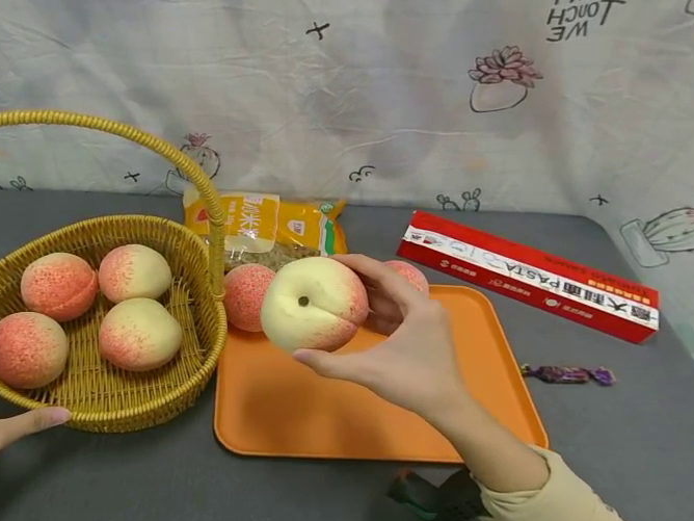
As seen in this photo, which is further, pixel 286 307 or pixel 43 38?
pixel 43 38

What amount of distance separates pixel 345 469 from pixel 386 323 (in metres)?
0.177

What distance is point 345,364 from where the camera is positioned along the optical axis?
12.07 inches

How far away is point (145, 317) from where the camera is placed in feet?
1.358

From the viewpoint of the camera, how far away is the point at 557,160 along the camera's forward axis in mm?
682

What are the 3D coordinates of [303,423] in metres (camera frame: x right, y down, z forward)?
(-0.040, 0.169, 0.455)

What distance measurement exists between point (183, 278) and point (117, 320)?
126mm

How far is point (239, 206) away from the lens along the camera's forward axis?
23.14 inches

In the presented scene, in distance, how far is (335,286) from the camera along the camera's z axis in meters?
0.318

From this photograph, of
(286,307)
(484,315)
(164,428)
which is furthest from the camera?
(484,315)

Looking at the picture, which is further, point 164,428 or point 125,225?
point 125,225

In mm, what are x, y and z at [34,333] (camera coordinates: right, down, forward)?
(-271, 71, 379)

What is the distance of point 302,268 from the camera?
1.071 ft

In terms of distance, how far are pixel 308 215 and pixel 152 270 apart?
0.730ft

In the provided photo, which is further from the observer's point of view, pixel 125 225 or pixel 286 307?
pixel 125 225

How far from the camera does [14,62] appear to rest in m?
0.477

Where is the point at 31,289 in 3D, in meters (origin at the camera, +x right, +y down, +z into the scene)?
(-0.299, 0.031, 0.413)

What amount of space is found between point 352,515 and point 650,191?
1.735 feet

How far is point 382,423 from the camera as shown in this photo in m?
0.477

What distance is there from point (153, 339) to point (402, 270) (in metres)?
0.265

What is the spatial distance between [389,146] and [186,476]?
476 millimetres

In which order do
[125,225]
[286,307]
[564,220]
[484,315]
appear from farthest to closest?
[564,220] → [484,315] → [125,225] → [286,307]

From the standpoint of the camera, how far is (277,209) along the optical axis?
0.611m
